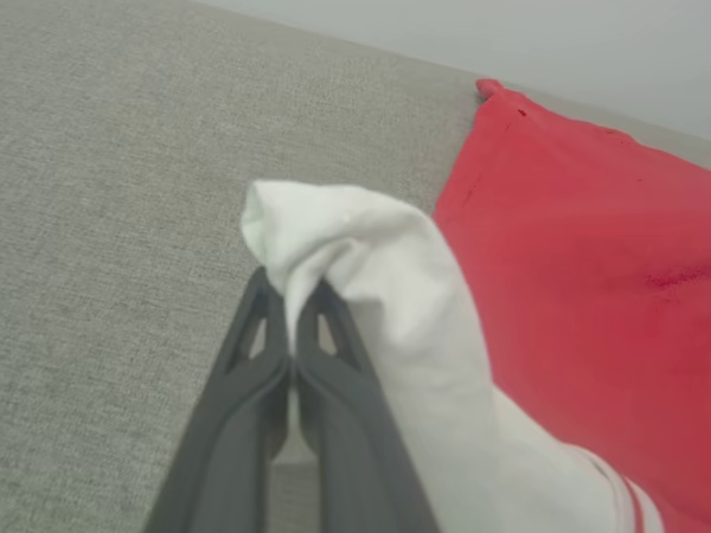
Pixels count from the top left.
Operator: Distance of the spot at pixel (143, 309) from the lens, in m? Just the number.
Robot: 0.207
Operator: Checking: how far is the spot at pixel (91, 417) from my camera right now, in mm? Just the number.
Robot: 177
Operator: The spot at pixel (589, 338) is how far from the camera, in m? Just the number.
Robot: 0.253
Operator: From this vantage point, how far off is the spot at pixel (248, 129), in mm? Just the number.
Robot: 304
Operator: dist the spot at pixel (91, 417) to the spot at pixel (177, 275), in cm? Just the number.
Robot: 6.4
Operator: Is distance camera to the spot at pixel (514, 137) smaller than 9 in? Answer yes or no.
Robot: no
